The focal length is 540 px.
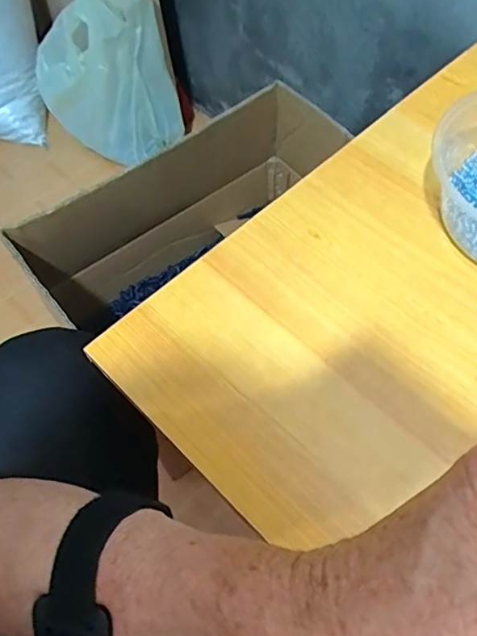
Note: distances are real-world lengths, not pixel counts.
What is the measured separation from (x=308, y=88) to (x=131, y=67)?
0.304 metres

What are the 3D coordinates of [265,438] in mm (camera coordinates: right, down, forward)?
(15, 67, 297)

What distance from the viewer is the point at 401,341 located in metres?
0.322

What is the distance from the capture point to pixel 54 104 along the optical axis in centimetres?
105.3

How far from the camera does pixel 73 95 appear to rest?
1.020 m

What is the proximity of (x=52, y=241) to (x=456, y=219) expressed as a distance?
0.547m

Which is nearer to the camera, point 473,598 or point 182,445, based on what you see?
point 473,598

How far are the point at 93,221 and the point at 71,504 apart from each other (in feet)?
1.866

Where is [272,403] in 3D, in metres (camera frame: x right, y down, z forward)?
(0.019, 0.049, 0.306)

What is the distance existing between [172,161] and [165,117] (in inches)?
12.82

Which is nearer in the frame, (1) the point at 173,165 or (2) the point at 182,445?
(2) the point at 182,445

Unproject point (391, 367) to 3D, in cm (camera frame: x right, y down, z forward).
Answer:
(9.0, 2.9, 31.3)

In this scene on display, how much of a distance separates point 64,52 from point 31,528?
3.523ft

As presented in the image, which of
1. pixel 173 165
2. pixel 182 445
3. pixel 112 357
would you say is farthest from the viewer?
pixel 173 165

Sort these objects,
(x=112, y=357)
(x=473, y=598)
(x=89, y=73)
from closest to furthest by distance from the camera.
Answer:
(x=473, y=598)
(x=112, y=357)
(x=89, y=73)

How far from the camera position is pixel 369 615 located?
0.142m

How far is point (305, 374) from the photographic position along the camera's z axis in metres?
0.313

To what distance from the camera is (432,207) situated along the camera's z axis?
375mm

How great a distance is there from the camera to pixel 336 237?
367mm

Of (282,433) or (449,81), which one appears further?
(449,81)

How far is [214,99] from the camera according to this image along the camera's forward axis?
1117mm

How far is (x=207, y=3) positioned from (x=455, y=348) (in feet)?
2.981

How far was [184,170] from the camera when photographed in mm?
790
